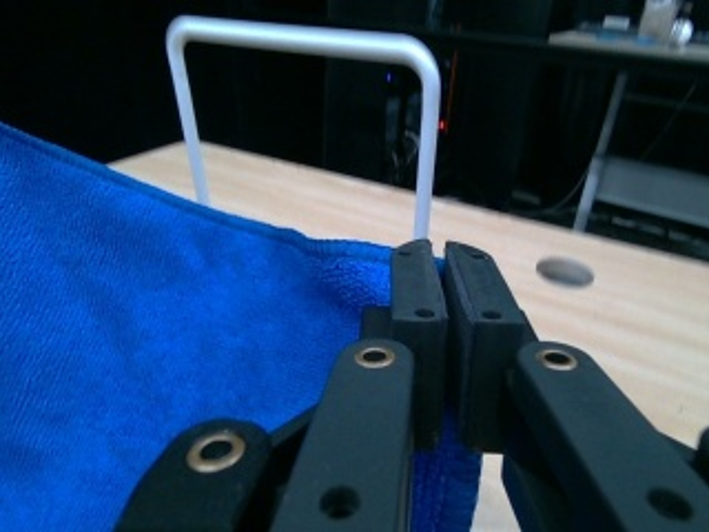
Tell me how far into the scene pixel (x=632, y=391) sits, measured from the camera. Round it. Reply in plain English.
The depth of pixel (x=632, y=391) is 29 centimetres.
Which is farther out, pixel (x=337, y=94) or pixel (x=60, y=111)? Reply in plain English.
Between pixel (x=60, y=111) and pixel (x=337, y=94), the one that lies farther from the camera is pixel (x=337, y=94).
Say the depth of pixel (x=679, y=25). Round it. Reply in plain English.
The distance from the camera to pixel (x=679, y=25) is 102 centimetres.
